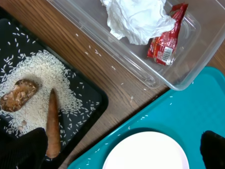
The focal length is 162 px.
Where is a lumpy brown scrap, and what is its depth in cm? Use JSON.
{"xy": [19, 94], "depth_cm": 27.9}
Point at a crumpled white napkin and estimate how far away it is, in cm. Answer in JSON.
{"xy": [134, 15], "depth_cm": 30.0}
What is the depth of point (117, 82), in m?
0.339
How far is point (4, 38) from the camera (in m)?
0.297
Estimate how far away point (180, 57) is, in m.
0.362
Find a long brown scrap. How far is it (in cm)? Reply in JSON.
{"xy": [52, 122], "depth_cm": 29.4}
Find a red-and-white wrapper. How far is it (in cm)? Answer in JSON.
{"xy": [167, 37], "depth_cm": 33.1}
